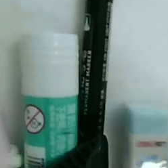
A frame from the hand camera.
How far back from the lens is the spot at pixel x=165, y=147 in centimetres? Number only.
13.7
Need depth of the red-brown marker at x=95, y=49 from the camera. Use centimetres. Number only.
13.6
What's the camera depth reading for the glue stick at x=49, y=110 in centimetres? Number only.
12.6
Camera distance of the spot at pixel x=110, y=36 in centimetres? Number only.
14.5
What's the range from the camera to the spot at pixel x=51, y=122 in centimetres? Number only.
12.7
